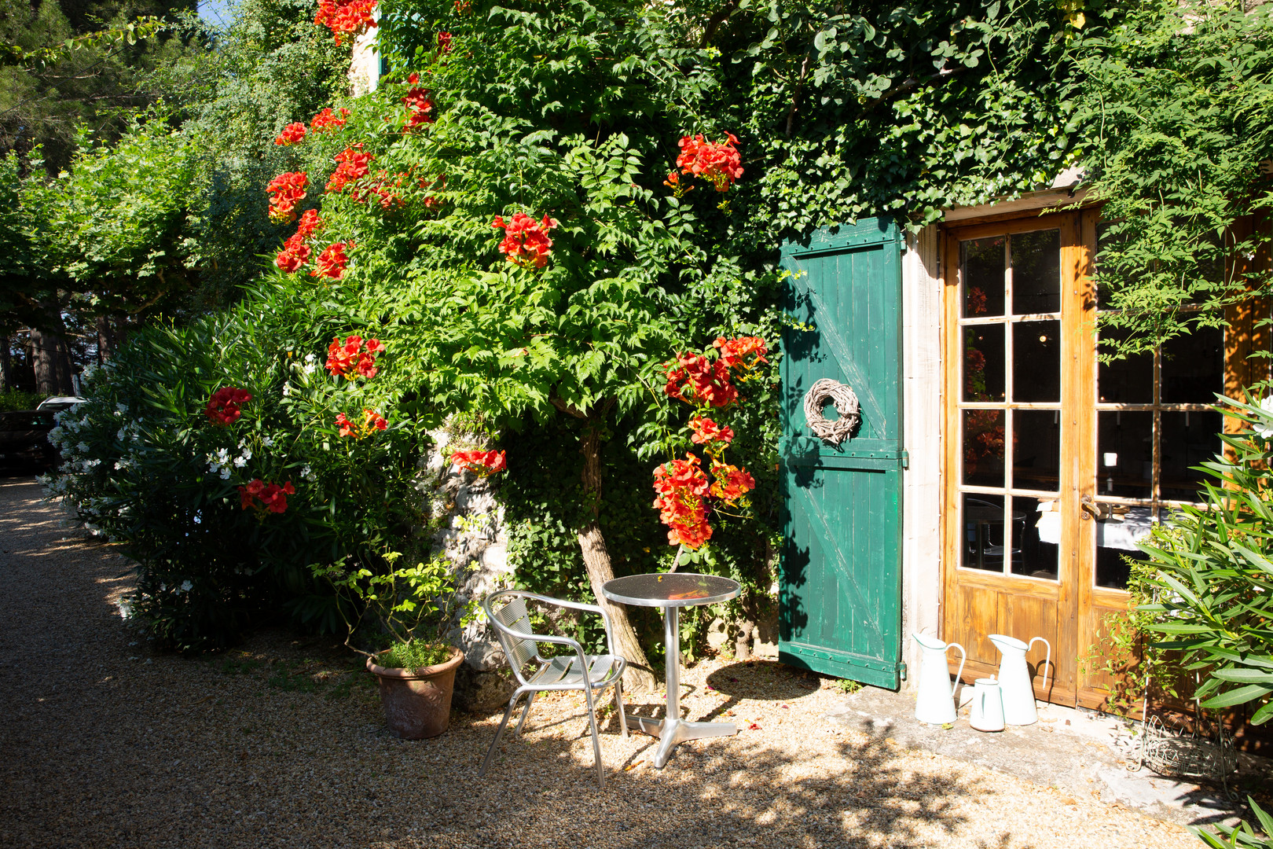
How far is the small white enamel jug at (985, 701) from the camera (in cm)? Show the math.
Endpoints: (987, 678), (987, 731)
True size ≈ 23.6 cm
Size in the image = 731 - 678 = 53 px
Focal length ≈ 750 px
Depth = focal length * true size / size in the image = 750 * 23.6 / 53 = 334.0 cm
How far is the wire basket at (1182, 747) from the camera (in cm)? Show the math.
Endpoints: (1141, 744), (1236, 754)
True size ≈ 36.9 cm
Size in the image = sqrt((1236 - 1141)^2 + (754 - 744)^2) = 96 px
Depth = focal length * true size / size in the image = 750 * 36.9 / 96 = 288.3 cm
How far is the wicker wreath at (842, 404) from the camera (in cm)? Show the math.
Endpoints: (834, 379), (834, 444)
True size ≈ 33.6 cm
Size in the image = 444 - 379 = 65 px
Depth = focal length * true size / size in the image = 750 * 33.6 / 65 = 387.7 cm
